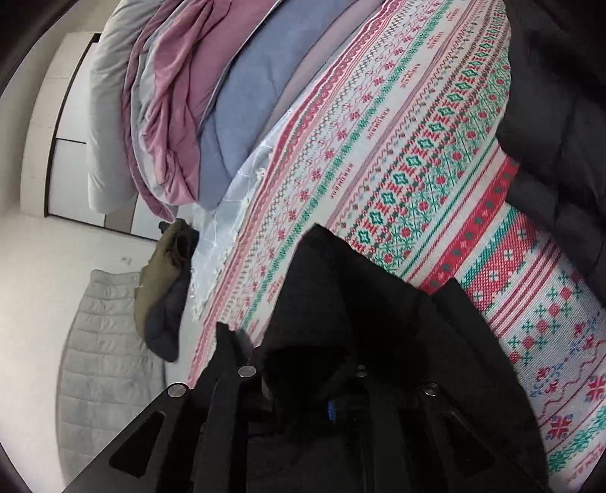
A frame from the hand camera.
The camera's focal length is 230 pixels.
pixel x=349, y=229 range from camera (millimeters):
197
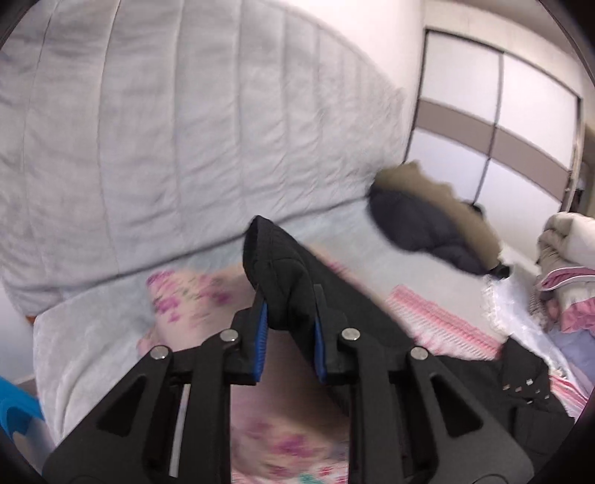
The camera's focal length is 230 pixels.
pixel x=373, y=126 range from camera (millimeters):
839
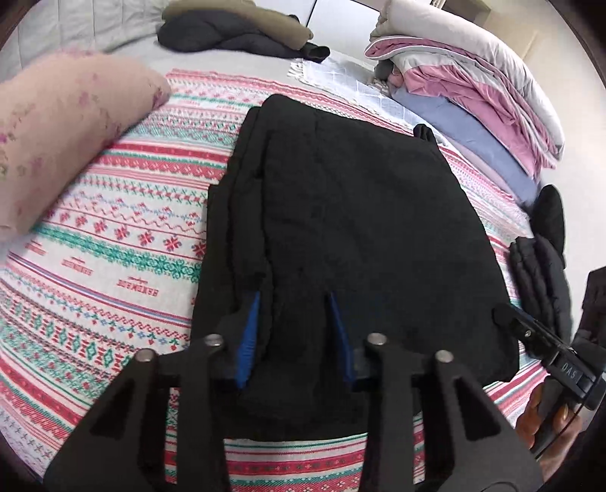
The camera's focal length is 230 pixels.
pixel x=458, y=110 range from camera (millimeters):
503
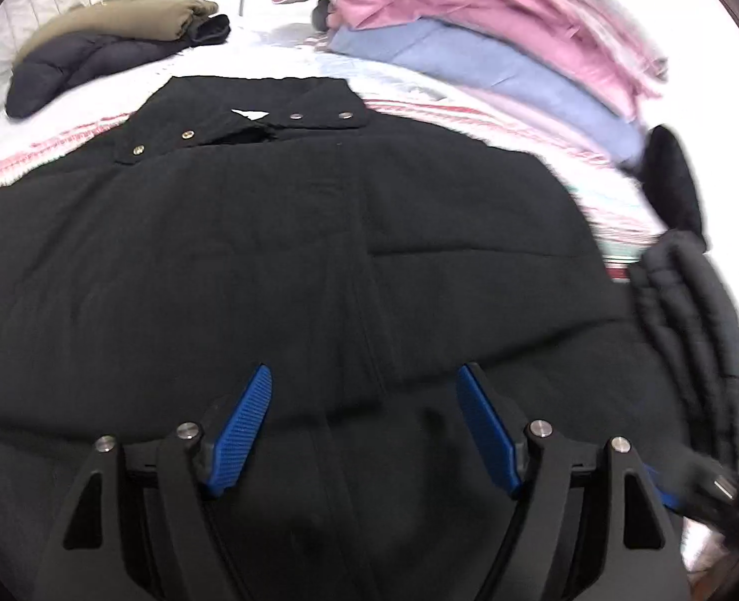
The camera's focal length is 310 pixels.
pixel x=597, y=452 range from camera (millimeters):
64
